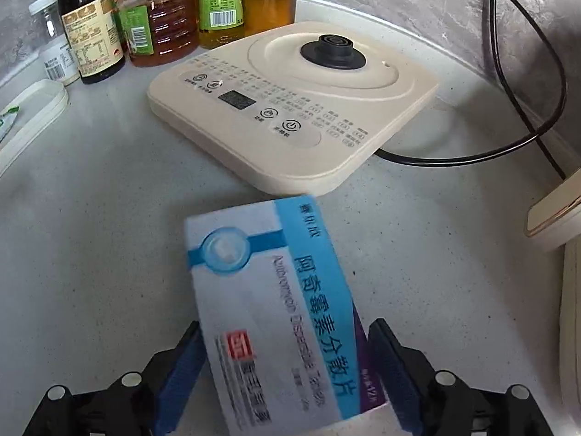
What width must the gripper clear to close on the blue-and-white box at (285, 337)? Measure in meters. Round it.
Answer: Around 0.06 meters
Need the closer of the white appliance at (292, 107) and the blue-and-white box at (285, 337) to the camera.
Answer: The blue-and-white box
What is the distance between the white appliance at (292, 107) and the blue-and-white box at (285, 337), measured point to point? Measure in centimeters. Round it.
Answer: Around 14 centimeters
